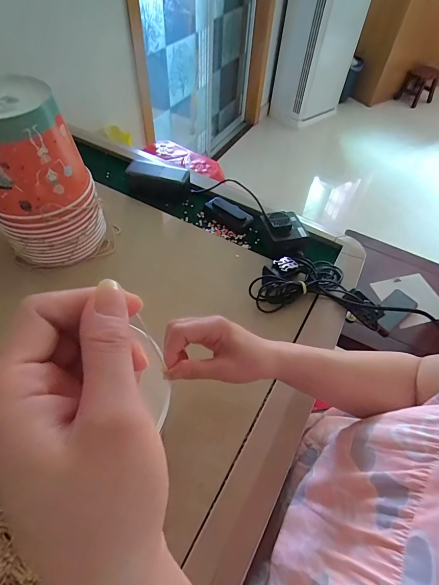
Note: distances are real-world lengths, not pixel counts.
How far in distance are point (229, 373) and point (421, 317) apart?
889 millimetres

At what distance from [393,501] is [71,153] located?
0.57 m

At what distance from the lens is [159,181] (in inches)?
26.30

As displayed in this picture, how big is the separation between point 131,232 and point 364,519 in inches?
21.30

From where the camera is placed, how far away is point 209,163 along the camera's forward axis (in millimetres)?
1065

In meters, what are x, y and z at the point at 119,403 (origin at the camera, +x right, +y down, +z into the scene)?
(-0.034, 0.037, 0.108)

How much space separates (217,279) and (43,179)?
314 mm

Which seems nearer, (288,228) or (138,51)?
(288,228)

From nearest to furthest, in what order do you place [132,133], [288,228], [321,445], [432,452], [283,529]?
1. [432,452]
2. [283,529]
3. [321,445]
4. [288,228]
5. [132,133]

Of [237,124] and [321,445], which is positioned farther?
[237,124]

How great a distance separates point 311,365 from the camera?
1.141ft

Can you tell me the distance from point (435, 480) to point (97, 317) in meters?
0.28

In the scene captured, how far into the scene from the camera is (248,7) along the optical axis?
2.21m

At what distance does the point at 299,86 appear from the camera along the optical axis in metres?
2.46

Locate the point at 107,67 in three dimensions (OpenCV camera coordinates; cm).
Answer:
(-46.7, -94.1, 134.0)

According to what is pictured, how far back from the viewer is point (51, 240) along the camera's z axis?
1.681ft

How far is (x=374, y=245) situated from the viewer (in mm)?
1097

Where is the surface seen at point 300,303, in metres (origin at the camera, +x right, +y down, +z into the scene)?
(0.132, 0.019, 0.520)

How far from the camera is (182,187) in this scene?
677 millimetres

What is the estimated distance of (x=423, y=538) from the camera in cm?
22.3

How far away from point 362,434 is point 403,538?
0.10m

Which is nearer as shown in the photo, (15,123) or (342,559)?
(342,559)

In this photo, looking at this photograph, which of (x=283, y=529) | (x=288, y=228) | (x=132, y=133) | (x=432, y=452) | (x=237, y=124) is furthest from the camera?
(x=237, y=124)
